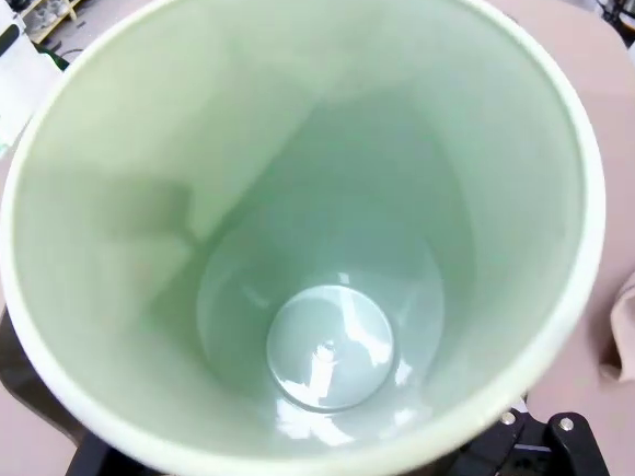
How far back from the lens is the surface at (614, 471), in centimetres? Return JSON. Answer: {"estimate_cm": 13.8}
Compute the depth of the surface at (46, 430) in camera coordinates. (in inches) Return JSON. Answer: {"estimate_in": 7.0}
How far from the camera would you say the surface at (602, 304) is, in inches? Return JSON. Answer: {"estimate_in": 7.1}
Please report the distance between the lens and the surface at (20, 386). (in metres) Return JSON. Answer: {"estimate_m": 0.172}
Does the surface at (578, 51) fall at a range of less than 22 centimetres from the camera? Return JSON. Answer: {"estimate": false}
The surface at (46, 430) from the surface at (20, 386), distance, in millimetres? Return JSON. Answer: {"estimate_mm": 31}
